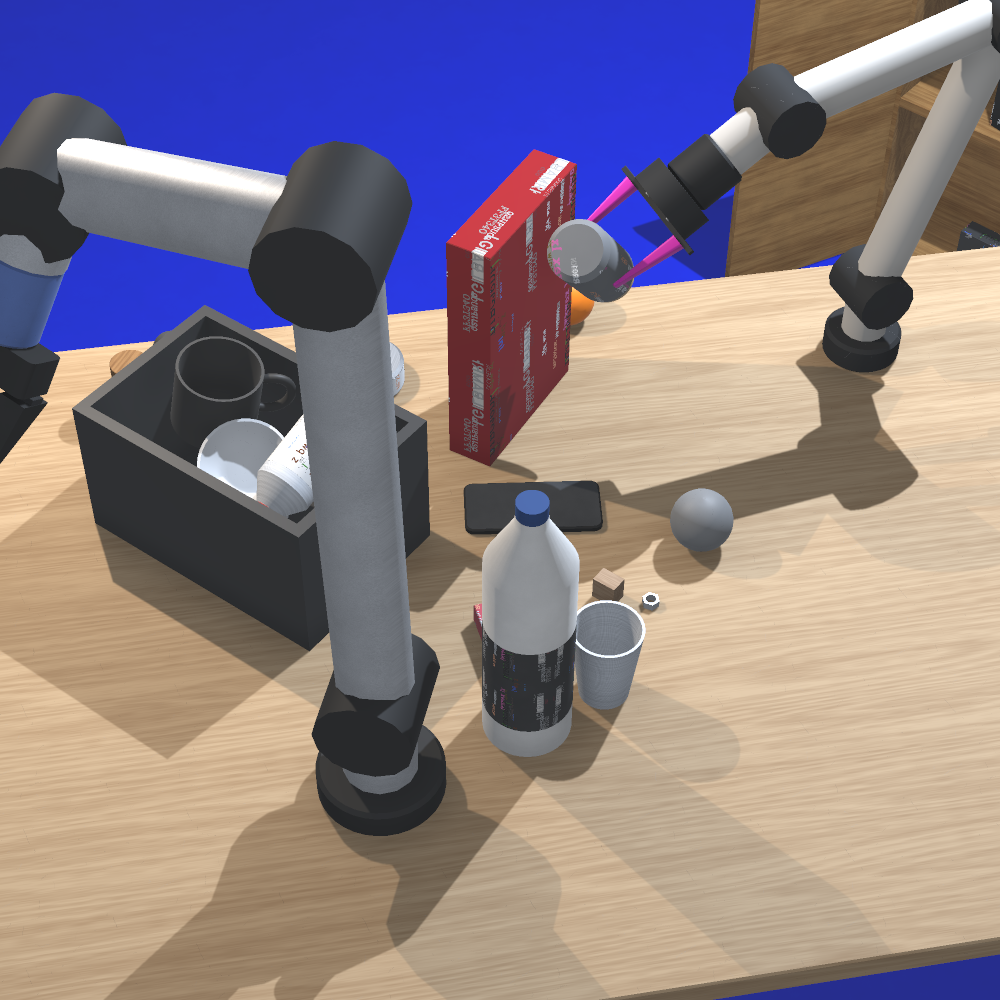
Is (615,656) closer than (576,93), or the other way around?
(615,656)

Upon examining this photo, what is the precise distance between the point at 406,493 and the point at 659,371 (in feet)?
1.363

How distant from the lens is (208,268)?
3.758m

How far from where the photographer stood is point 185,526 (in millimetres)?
2045

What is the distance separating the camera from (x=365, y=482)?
5.202 ft

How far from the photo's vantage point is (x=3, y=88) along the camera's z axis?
4.155m

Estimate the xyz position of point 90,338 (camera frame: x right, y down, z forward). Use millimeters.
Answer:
(-736, -290, 3620)

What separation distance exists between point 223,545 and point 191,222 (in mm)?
591

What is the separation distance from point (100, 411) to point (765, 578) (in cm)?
71.1

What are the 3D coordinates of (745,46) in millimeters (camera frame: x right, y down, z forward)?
(521, -963, 4277)

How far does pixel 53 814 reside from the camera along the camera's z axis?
190.3 cm

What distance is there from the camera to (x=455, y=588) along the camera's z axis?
82.80 inches

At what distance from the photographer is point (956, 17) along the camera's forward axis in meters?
2.055

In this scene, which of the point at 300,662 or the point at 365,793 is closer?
the point at 365,793

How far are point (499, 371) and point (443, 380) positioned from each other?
0.189 meters

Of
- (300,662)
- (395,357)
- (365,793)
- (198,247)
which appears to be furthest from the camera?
(395,357)

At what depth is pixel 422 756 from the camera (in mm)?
1909
